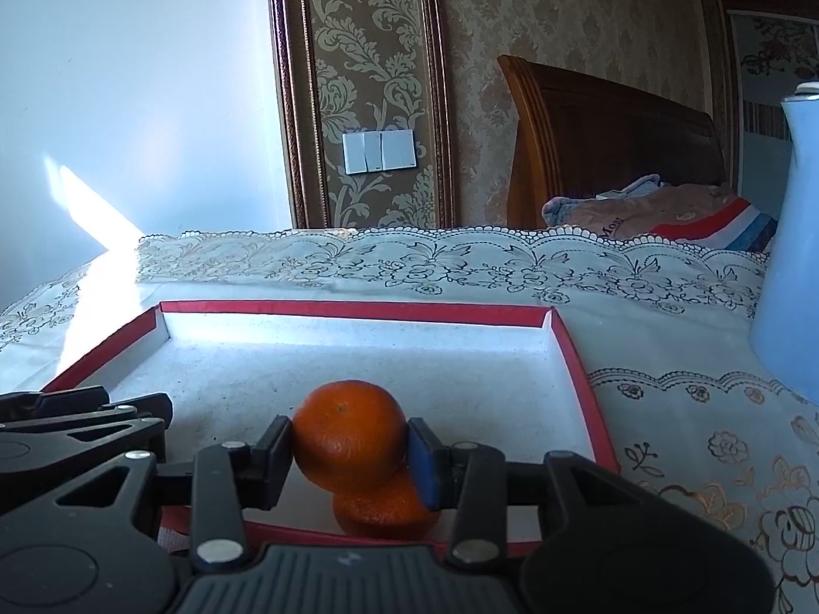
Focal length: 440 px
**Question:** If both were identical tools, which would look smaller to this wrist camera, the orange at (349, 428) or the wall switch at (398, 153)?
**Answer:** The wall switch

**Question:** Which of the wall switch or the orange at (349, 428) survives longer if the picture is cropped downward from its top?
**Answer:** The orange

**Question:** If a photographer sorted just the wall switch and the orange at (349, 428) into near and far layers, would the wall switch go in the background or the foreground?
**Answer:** The background

